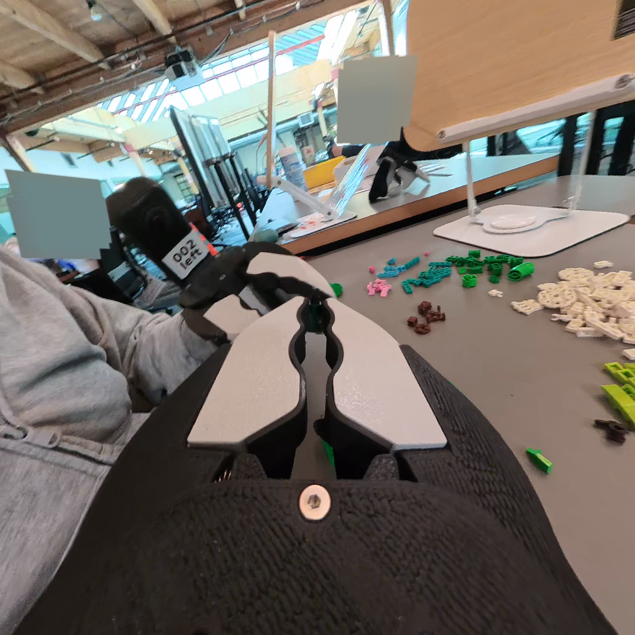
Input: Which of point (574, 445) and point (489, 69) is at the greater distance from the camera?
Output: point (489, 69)
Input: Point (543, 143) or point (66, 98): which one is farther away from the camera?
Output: point (66, 98)
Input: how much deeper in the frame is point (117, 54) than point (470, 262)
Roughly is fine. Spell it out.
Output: three hundred sixty-six centimetres
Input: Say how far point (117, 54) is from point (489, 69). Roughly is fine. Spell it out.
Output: six hundred thirteen centimetres
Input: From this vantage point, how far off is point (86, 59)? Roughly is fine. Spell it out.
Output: four hundred sixteen centimetres
